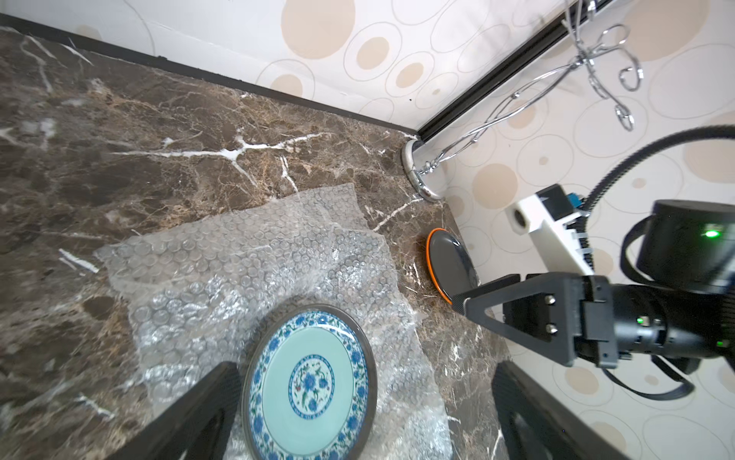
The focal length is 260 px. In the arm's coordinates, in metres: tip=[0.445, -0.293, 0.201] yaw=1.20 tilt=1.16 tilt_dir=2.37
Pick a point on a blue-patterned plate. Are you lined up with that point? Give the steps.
Blue-patterned plate: pixel (307, 404)
Where the gripper would land if lowered vertically: (216, 386)
Offset right in the picture ≈ 0.088 m
Offset up in the picture ≈ -0.013 m
Picture right, in the arm's axes = (cos(yaw), sin(yaw)) = (cos(1.20), sin(1.20)) = (0.362, 0.932)
Picture up, in the arm's axes = (-sin(yaw), cos(yaw)) = (-0.932, 0.362)
Move = offset right × picture right + offset up × picture up = 0.088 × (0.362, 0.932) + (-0.013) × (-0.932, 0.362) = (0.044, 0.077) m
Target = tip + move = (0.445, -0.293) + (0.044, 0.077) = (0.489, -0.216) m
Length of the move = √(0.044² + 0.077²) = 0.089 m
Lined up (within 0.02 m)? 0.089 ≥ 0.02, so no
